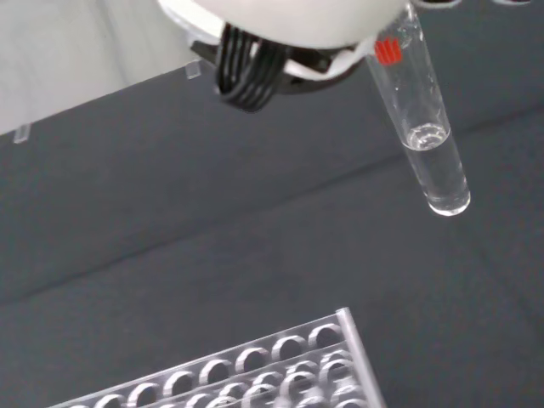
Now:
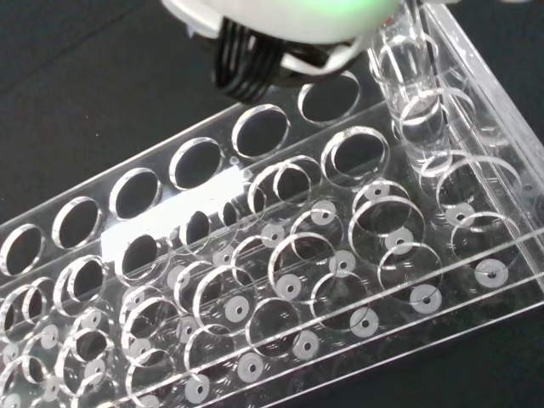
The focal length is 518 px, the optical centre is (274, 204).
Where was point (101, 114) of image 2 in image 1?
[137, 314]
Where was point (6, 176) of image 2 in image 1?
[60, 349]
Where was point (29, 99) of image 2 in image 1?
[84, 292]
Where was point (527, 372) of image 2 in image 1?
out of view
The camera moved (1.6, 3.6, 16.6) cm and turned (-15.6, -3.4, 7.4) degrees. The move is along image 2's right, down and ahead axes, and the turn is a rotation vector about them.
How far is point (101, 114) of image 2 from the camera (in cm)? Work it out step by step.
In image 1: (137, 314)
Lens distortion: small
With the camera's turn undone = (137, 314) rotated by (15.6, 3.4, -7.4) degrees = (178, 185)
Shift in x = 178 − 101 = 77 px
Pixels from centre = 178 − 274 = -96 px
Depth = (focal length × move right − pixels from centre × move ahead) / shift = (518 × 1.6 − (-96) × 16.6) / 77 = (828.8 − (-1593.6)) / 77 = 2422.4 / 77 = 31.5 cm
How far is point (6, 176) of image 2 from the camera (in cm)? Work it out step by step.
In image 1: (60, 349)
Lens distortion: small
With the camera's turn undone = (60, 349) rotated by (15.6, 3.4, -7.4) degrees = (114, 226)
Shift in x = 114 − 6 = 108 px
Pixels from centre = 114 − 274 = -160 px
Depth = (focal length × move right − pixels from centre × move ahead) / shift = (518 × 1.6 − (-160) × 16.6) / 108 = (828.8 − (-2656)) / 108 = 3484.8 / 108 = 32.3 cm
